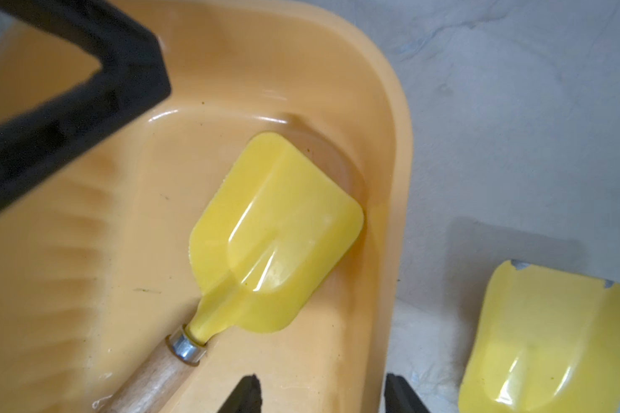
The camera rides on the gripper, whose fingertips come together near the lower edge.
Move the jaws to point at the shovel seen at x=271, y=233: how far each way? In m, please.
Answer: 0.025 m to the left and 0.026 m up.
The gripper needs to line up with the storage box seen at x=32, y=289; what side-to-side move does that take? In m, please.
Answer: 0.135 m to the left.
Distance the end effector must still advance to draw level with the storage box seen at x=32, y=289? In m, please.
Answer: 0.043 m.
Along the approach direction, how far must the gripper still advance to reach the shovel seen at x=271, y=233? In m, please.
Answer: 0.062 m.
